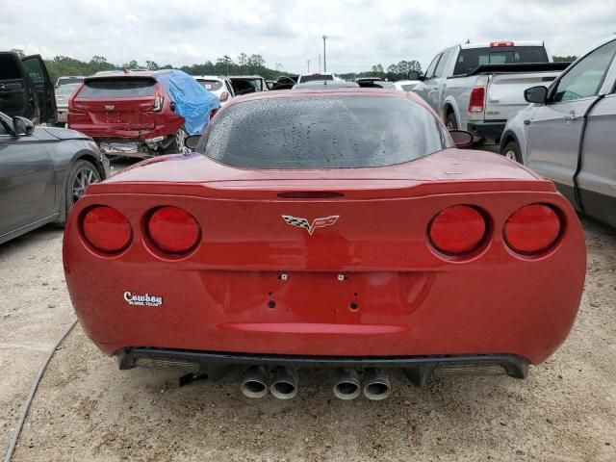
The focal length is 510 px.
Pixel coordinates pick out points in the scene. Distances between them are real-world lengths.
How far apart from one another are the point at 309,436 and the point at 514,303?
1.04 meters

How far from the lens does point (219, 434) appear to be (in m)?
2.22

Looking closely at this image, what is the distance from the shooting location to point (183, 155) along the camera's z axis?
279 centimetres

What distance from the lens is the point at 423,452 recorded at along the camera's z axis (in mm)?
2090

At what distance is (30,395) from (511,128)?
5.48m

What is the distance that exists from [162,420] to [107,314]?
2.08 feet

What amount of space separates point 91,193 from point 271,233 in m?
0.74

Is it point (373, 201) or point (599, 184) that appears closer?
point (373, 201)

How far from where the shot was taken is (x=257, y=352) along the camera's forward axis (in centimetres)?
195

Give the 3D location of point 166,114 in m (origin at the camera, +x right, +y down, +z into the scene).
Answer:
(-2.38, -1.96, 8.47)

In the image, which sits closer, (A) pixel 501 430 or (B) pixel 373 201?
(B) pixel 373 201

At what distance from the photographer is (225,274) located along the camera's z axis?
1894mm

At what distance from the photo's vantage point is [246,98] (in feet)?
10.7

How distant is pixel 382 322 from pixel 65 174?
4366mm

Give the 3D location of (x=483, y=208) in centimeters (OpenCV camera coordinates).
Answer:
(63, -8, 181)

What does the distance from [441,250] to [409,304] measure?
23 centimetres

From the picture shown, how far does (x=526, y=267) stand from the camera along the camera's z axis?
1825 mm

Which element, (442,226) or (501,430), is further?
(501,430)

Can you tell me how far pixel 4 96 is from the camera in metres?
7.70

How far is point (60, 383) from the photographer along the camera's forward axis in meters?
2.63

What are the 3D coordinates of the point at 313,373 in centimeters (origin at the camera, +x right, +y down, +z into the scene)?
(3, 74, 263)

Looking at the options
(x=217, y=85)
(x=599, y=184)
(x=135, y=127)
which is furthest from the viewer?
(x=217, y=85)

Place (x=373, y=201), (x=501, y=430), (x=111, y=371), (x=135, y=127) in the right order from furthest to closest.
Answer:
(x=135, y=127), (x=111, y=371), (x=501, y=430), (x=373, y=201)
